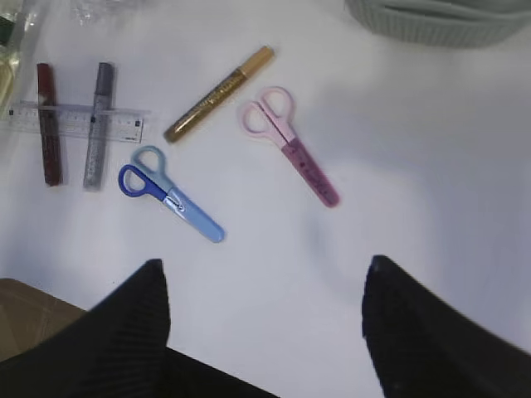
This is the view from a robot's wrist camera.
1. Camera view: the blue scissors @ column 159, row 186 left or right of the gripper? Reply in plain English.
Left!
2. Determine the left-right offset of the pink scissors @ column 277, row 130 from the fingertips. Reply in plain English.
From here, 0.018 m to the right.
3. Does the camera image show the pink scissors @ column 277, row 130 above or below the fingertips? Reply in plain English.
In the camera image, the pink scissors @ column 277, row 130 is above the fingertips.
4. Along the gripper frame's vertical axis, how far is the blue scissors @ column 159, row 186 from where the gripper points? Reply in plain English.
The gripper should go 0.093 m down.
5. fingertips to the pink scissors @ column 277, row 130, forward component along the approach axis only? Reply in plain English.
0.259 m or so.
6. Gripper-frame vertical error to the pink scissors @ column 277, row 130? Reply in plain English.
It's 0.037 m down in the gripper's frame.
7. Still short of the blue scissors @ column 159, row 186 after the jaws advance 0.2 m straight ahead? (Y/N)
Y.
